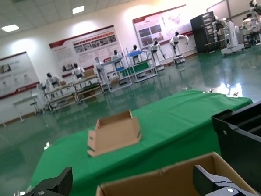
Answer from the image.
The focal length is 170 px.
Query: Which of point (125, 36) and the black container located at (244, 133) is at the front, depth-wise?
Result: black container located at (244, 133)
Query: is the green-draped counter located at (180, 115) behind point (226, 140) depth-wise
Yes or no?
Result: Yes.
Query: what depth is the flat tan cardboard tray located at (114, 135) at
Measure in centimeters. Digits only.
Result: 96.3
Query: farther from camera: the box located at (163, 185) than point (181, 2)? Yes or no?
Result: No.
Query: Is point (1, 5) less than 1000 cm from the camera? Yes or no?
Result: Yes.
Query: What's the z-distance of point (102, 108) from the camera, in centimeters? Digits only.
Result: 529.9
